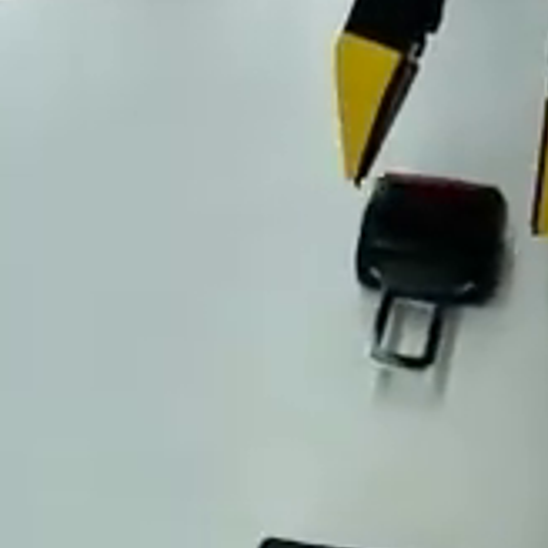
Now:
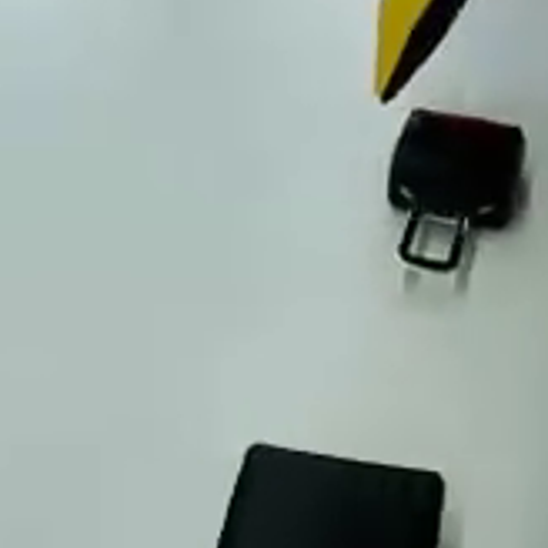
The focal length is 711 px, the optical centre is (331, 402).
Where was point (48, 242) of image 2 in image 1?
[32, 314]
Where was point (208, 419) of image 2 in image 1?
[215, 504]
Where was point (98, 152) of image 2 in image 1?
[78, 211]
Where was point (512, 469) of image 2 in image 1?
[534, 537]
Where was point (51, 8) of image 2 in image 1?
[20, 54]
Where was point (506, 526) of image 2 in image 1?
out of view
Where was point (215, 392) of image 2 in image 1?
[219, 474]
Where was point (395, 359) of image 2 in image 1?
[405, 426]
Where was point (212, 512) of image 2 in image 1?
out of view
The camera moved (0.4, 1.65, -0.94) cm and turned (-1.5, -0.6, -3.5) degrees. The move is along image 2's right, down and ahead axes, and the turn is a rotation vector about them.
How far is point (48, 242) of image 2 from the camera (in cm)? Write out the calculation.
Match in image 1: (32, 314)
Lens distortion: too large to triangulate
Estimated depth ≈ 25.5 cm
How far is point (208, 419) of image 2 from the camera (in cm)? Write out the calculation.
Match in image 1: (215, 504)
Lens distortion: small
Corrected for the turn = (215, 504) rotated by (1.5, 0.6, 3.5) degrees = (218, 478)
Parallax in y = 478 − 419 = 59 px
Pixels from centre = 478 − 402 = 76 px
Depth = (focal length × move down − pixels from centre × move ahead) ÷ parallax = (711 × 1.65 − 76 × (-0.94)) ÷ 59 = (1173.15 − (-71.44)) ÷ 59 = 1244.59 ÷ 59 = 21.1 cm
